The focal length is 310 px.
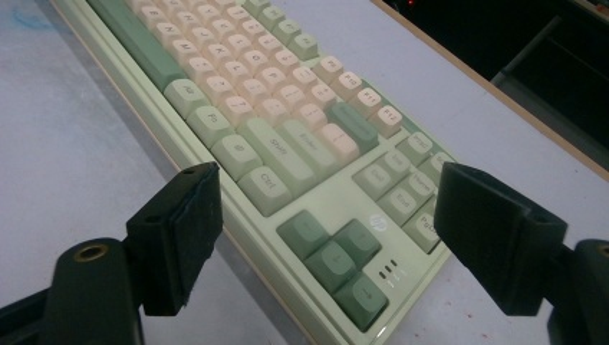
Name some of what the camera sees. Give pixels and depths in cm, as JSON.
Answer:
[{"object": "arrow keys", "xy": [333, 252], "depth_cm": 13.8}]

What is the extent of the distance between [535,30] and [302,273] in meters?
1.654

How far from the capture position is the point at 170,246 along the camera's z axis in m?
0.067

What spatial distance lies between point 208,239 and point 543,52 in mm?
1681

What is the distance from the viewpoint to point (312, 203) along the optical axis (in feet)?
0.521

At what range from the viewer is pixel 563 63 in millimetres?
1277

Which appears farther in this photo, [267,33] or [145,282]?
[267,33]

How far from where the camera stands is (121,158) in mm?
163

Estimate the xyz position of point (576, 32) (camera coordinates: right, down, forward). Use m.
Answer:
(1.063, -0.546, 1.210)

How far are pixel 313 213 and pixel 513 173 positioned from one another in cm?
24.0

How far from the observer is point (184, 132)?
6.35 inches

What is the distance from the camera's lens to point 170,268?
0.067 m

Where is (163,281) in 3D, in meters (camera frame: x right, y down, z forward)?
(-0.030, 0.023, 0.066)

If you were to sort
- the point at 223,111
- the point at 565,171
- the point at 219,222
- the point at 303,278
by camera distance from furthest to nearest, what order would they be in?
1. the point at 565,171
2. the point at 223,111
3. the point at 303,278
4. the point at 219,222

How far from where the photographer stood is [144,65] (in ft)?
0.587

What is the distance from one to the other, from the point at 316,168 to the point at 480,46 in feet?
5.569

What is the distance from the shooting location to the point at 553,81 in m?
1.323

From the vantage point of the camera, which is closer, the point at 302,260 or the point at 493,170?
the point at 302,260
